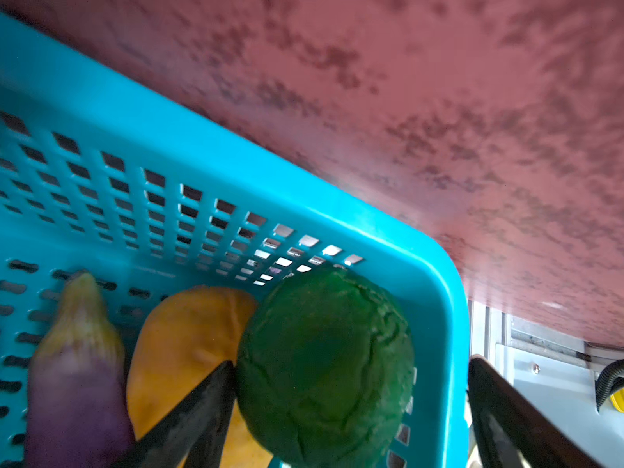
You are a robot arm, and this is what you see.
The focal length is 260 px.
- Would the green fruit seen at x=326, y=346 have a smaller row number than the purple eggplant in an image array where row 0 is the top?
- yes
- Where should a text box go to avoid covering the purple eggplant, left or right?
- right
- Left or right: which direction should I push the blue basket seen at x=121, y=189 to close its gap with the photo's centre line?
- right
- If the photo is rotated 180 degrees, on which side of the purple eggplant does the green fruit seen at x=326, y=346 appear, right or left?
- left
